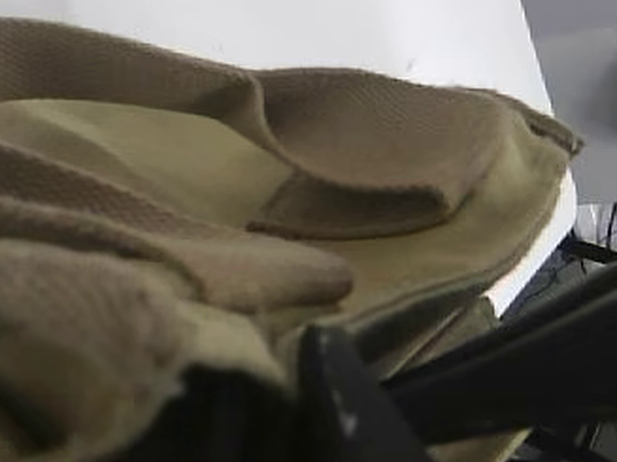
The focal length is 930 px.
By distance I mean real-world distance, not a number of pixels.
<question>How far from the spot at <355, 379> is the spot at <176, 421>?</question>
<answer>Straight line: 0.9 inches.</answer>
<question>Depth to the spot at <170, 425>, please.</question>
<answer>I'd estimate 3.7 inches.</answer>
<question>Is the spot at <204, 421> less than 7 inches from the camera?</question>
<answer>yep</answer>
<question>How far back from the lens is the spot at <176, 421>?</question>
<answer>Depth: 3.6 inches.</answer>
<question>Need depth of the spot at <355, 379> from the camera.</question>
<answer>Maybe 4.1 inches.</answer>
